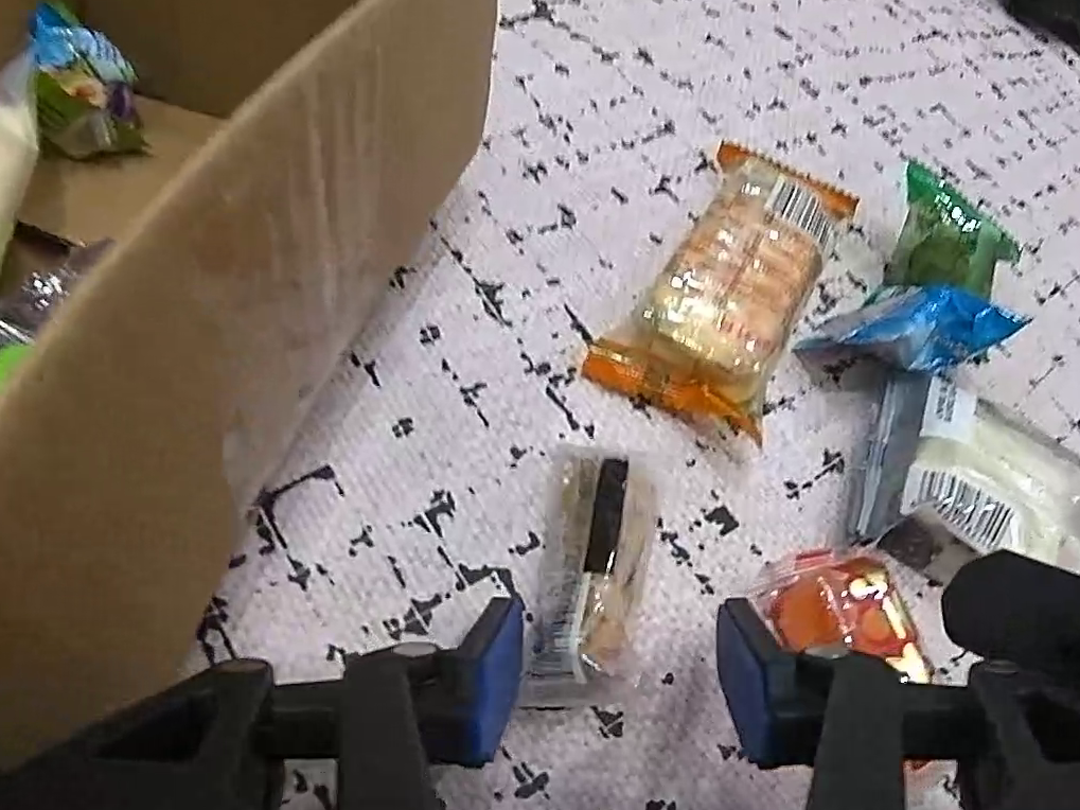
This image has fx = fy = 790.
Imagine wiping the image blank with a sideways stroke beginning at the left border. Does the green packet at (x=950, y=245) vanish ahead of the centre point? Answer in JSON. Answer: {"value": "no"}
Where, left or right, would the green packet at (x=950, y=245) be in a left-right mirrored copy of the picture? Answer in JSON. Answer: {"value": "left"}
